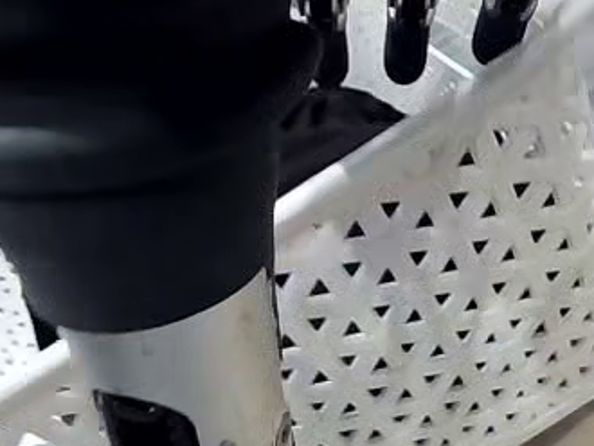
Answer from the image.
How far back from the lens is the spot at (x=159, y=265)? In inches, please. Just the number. 2.5
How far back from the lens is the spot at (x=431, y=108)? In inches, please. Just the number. 4.6
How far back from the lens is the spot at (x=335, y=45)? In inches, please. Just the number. 5.8
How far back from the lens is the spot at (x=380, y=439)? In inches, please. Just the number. 6.4
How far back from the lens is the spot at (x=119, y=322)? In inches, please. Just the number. 2.7
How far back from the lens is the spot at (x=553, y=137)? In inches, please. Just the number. 4.9
